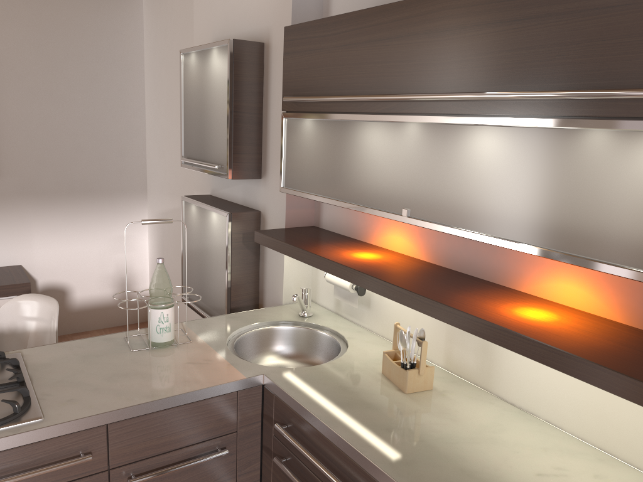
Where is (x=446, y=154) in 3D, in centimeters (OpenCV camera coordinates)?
(32, -22, 142)

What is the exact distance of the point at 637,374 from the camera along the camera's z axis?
3.59ft

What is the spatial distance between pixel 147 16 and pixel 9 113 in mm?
1208

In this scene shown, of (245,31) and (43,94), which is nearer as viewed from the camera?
(245,31)

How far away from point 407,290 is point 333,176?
48 cm

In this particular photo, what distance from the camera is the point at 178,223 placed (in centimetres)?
396

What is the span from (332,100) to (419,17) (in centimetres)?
39

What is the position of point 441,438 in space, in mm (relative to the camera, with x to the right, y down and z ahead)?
(319, 527, 1486)

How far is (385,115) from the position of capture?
1.59 meters

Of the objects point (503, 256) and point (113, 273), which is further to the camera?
point (113, 273)

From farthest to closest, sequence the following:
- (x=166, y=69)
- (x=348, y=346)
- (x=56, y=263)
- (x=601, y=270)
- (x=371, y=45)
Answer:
(x=56, y=263) → (x=166, y=69) → (x=348, y=346) → (x=371, y=45) → (x=601, y=270)

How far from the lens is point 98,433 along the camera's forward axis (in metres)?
1.54

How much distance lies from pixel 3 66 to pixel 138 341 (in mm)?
2785

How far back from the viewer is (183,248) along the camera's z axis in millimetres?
3041

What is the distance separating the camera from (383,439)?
57.8 inches

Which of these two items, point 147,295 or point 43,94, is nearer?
point 43,94

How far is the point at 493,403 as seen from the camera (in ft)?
5.54

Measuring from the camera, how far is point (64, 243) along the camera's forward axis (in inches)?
167

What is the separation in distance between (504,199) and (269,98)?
1.44m

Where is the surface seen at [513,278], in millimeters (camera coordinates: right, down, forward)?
(569, 112, 1647)

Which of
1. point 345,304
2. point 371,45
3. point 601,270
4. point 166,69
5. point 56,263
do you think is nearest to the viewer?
point 601,270

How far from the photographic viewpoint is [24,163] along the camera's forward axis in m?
3.98

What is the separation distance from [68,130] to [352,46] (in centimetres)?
311
